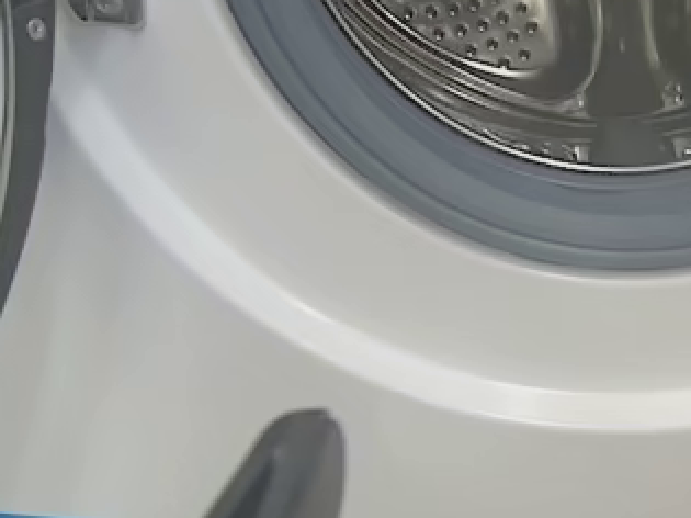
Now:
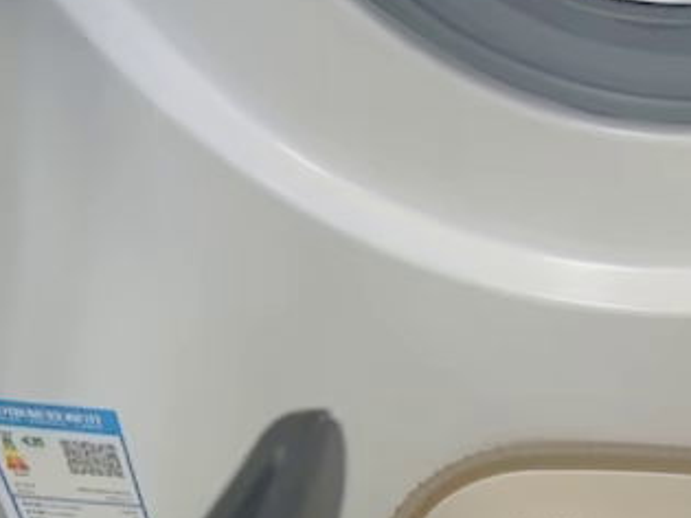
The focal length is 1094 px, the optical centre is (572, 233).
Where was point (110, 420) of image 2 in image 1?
out of view
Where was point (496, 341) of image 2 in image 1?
[456, 457]
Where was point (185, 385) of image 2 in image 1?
[174, 498]
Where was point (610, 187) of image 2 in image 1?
[554, 323]
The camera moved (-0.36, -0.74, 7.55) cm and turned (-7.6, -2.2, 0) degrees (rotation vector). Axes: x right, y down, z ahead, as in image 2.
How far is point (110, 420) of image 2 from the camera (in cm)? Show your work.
Same point in image 1: out of view, so can't triangulate
Depth by eye ≈ 47.6 cm
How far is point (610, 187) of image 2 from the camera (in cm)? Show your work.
Same point in image 1: (554, 323)
Lens distortion: small
Corrected for the turn = (554, 323) rotated by (7.6, 2.2, 0) degrees = (596, 178)
Parallax in x = 596 - 610 = -14 px
Pixels from centre = 596 - 572 = 24 px
Depth = (focal length * move right - pixels from centre * move ahead) / parallax = (1094 * (-0.36) - 24 * 7.55) / (-14) = (-393.84 - 181.2) / (-14) = -575.04 / (-14) = 41.1 cm
